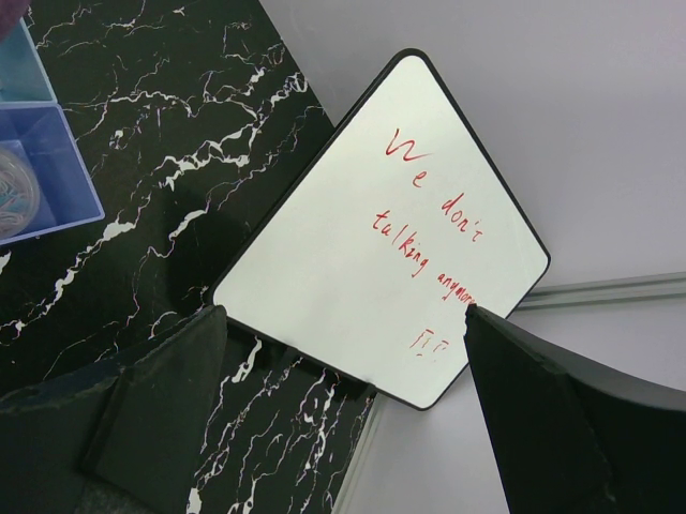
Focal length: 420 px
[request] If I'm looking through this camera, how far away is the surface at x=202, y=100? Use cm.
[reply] 43.1 centimeters
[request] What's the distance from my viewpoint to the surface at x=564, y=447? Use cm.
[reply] 8.0 centimeters
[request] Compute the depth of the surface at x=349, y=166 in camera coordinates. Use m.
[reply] 0.381 meters
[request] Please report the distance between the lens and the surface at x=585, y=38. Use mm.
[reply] 420 millimeters
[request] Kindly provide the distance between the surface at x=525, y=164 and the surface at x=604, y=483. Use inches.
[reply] 20.9 inches
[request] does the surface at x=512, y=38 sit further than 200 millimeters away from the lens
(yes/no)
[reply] Yes
